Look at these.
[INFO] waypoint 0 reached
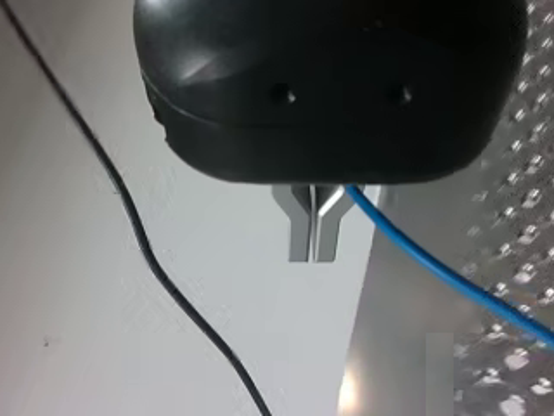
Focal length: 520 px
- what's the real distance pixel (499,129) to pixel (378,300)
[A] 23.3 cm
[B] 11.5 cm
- [B]
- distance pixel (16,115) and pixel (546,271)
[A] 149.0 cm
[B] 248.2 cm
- [A]
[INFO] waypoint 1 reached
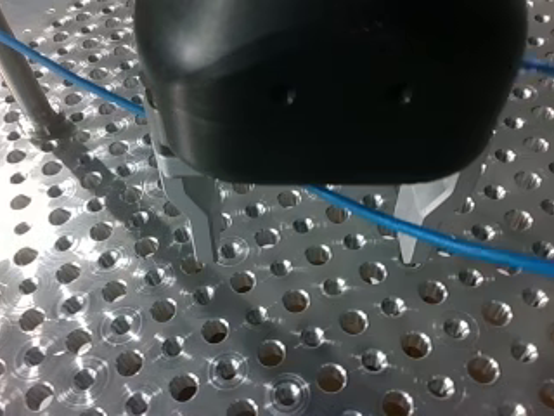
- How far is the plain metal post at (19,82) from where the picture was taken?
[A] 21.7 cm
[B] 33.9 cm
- [A]
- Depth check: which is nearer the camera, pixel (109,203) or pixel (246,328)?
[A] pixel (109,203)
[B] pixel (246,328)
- [B]
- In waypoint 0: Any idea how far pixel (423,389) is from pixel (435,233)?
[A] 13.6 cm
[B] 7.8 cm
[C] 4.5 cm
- [B]
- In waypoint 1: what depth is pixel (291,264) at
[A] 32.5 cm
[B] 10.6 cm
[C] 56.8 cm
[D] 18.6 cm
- [D]
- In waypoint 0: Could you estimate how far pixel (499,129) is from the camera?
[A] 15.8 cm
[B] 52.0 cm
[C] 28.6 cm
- [C]
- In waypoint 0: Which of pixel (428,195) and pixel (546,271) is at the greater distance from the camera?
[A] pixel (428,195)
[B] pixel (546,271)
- [A]
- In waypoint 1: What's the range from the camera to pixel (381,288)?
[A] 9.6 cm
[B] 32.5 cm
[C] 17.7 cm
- [C]
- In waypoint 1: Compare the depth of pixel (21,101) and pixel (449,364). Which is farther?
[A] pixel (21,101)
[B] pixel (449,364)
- [A]
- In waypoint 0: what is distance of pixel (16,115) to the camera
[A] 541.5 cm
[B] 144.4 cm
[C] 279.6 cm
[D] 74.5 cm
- [B]
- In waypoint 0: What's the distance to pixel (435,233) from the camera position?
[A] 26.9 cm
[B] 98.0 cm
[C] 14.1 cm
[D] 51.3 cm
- [A]
